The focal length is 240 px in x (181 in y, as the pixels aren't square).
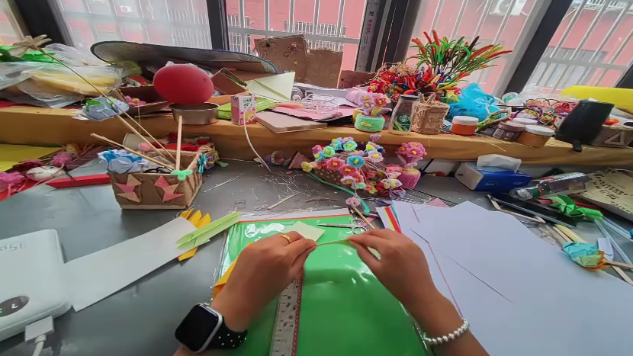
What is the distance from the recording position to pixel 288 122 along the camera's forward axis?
0.558 m

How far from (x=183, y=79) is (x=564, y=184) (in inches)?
40.98

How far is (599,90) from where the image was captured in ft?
3.219

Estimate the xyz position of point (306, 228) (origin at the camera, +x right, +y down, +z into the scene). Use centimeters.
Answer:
(-1.4, 10.6, 42.1)

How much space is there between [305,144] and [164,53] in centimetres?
66.6

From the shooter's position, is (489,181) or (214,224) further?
(489,181)

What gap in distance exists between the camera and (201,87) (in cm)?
52.0

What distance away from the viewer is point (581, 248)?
1.302 feet

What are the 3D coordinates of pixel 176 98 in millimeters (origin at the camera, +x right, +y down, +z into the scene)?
(-314, -238, 534)

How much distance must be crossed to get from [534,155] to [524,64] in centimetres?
80.8

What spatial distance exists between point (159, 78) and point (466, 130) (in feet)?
2.439

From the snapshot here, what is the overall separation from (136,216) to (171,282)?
0.179 metres

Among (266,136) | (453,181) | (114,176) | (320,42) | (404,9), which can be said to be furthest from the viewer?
(320,42)

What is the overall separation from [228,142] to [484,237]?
60.2cm

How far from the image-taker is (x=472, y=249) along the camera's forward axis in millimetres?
404

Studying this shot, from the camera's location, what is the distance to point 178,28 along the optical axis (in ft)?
3.181

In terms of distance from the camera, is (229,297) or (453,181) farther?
(453,181)

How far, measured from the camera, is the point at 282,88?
2.703ft

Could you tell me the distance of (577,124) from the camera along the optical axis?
59.9 cm

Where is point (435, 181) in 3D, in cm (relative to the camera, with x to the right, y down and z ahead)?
(32.4, 1.3, 64.4)

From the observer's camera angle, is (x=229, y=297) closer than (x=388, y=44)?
Yes

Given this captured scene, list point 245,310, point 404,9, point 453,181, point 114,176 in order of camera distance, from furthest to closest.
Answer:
point 404,9, point 453,181, point 114,176, point 245,310

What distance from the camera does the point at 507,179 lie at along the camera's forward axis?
0.579 m
